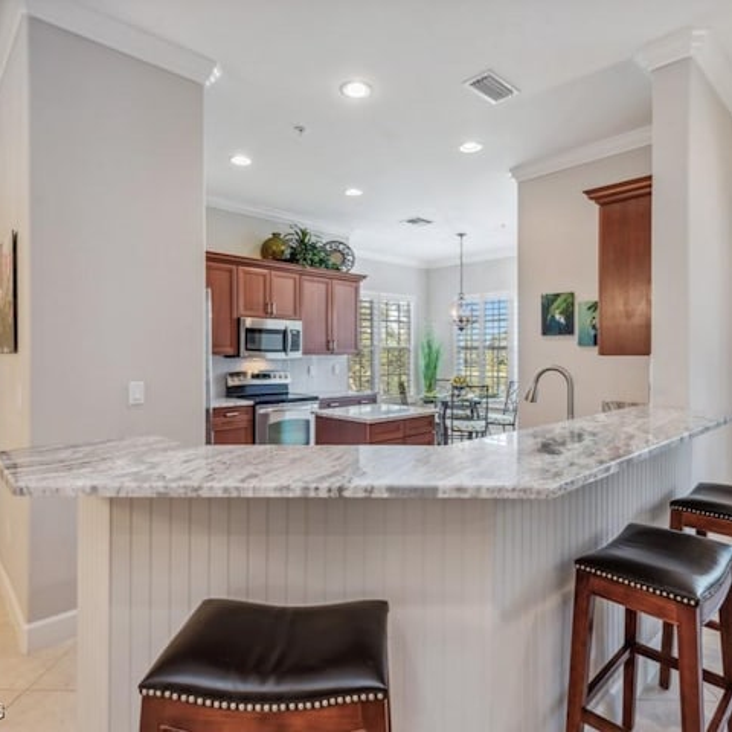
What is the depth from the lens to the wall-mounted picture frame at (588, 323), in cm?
412.5
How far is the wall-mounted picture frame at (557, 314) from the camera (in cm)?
434.0
